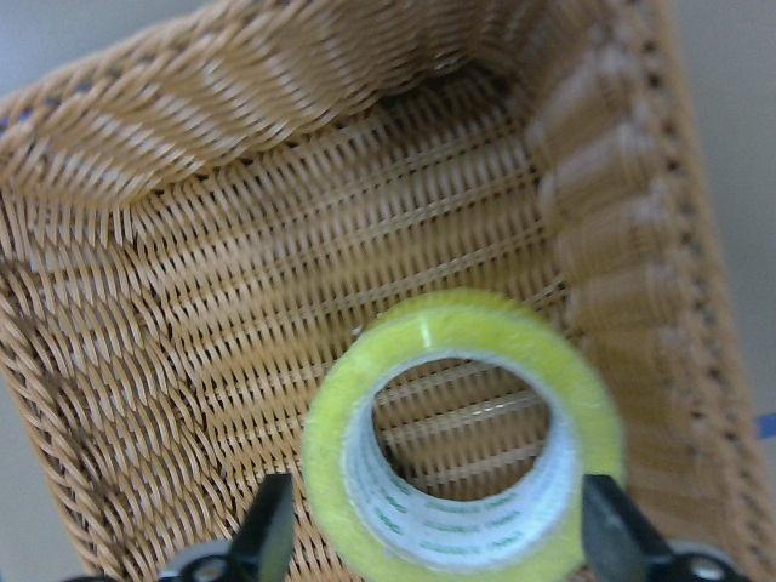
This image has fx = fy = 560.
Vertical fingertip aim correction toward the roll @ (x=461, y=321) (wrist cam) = Up
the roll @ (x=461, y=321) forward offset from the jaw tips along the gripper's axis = 4.8 cm
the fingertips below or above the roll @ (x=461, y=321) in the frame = Below
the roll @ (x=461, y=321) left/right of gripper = Right
